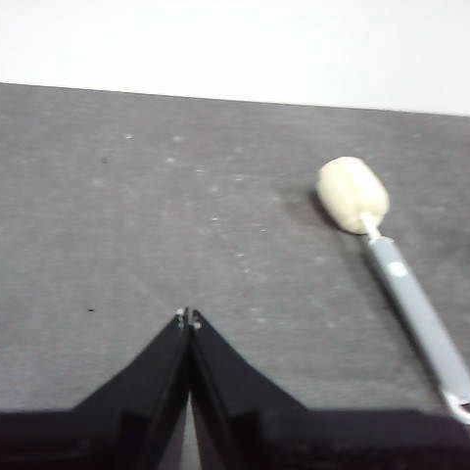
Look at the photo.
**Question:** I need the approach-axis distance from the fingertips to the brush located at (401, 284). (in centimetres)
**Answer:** 18.5 cm ahead.

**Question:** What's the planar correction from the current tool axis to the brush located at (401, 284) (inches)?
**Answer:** You'd move 6.3 in to the right and 3.1 in down.

